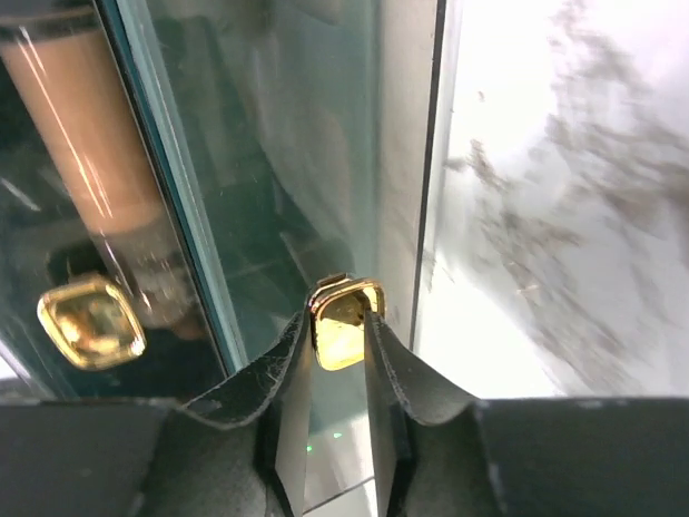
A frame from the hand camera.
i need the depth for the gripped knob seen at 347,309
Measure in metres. 0.140 metres
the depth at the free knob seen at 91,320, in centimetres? 14.9 centimetres
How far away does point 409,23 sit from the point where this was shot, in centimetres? 14.0 centimetres
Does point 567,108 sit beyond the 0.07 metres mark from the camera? Yep
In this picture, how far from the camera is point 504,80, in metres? 0.109 metres
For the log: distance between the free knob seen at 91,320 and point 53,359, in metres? 0.038 metres
